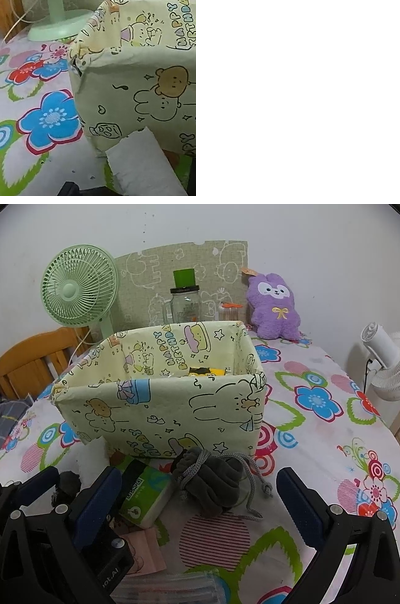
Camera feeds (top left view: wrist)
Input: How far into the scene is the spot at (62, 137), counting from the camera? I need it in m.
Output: That's 0.214 meters.
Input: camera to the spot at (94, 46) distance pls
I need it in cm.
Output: Approximately 16.3 centimeters.
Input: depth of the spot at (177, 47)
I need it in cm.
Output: The camera is 11.1 centimeters from the spot at (177, 47).
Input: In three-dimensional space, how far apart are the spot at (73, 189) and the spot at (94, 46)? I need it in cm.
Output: About 10.4 centimeters apart.
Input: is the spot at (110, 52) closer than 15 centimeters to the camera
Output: Yep.
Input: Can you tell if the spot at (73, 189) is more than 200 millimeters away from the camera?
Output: Nope.
